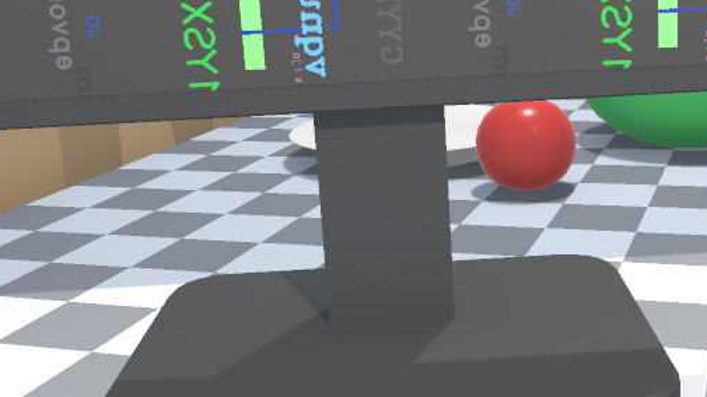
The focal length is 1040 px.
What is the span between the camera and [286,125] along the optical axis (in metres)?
0.978

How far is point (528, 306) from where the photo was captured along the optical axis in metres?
0.461

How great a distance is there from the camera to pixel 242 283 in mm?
524

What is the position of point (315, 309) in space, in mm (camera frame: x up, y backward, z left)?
(-51, -480, 17)

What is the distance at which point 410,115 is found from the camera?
434 millimetres

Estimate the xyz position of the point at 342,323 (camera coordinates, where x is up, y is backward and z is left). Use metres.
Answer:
(-0.055, -0.460, 0.005)

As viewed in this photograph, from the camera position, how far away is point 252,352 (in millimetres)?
438

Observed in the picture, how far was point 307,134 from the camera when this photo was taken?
2.742ft

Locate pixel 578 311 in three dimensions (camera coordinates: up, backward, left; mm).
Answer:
(-50, -451, -99)

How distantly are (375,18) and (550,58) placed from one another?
0.239 feet

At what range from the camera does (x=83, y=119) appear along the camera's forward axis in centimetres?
43.2

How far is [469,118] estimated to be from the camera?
0.878 m

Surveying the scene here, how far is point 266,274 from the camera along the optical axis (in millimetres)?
533
